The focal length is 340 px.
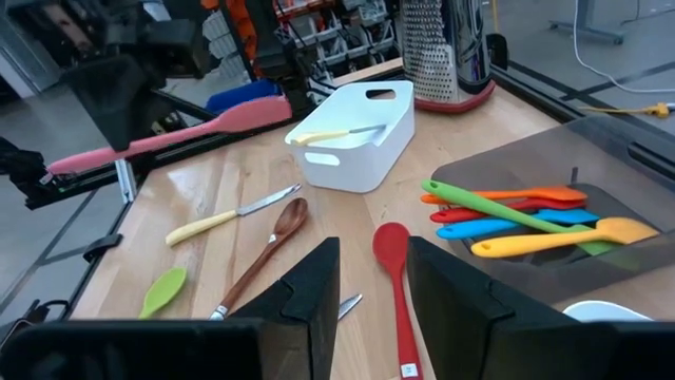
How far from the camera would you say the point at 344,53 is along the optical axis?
2227 millimetres

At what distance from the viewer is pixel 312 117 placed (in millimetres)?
540

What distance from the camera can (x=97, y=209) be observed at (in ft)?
8.912

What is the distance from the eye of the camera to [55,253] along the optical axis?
232.9 cm

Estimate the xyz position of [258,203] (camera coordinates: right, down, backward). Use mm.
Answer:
(-126, 16, -540)

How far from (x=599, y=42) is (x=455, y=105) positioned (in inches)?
110.28

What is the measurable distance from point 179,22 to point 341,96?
0.306m

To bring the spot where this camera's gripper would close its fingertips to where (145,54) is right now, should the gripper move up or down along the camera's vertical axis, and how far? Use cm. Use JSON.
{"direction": "up", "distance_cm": 15.1}

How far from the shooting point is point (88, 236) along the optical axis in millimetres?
2395

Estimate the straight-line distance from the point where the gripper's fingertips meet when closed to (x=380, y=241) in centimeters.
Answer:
28.7

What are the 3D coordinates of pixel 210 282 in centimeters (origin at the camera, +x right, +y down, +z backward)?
(-16.5, 11.4, -43.6)

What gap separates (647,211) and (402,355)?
27.1 cm

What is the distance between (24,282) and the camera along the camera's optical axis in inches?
84.53

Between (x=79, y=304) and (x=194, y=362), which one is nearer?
(x=194, y=362)

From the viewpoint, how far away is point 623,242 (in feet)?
0.926

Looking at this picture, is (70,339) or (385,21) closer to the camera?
(70,339)

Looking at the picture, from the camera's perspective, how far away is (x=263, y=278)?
1.360ft

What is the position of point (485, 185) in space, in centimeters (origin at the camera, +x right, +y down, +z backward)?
(15.9, -0.8, -37.0)

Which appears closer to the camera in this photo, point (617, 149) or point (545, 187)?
point (617, 149)

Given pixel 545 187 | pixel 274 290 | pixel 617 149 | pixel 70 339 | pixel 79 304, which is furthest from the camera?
pixel 79 304

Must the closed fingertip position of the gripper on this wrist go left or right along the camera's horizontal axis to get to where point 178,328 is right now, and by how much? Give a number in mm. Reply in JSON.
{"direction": "left", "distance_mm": 27}

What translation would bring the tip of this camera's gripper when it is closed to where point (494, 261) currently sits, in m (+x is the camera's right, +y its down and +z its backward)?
(0.108, 0.034, -0.151)

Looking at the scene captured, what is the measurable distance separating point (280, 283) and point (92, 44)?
1.040ft

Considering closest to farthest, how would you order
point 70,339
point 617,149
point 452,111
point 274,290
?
point 70,339
point 274,290
point 617,149
point 452,111

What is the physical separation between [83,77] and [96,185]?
0.591 m

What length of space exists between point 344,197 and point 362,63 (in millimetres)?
2016

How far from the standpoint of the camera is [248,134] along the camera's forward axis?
29.71 inches
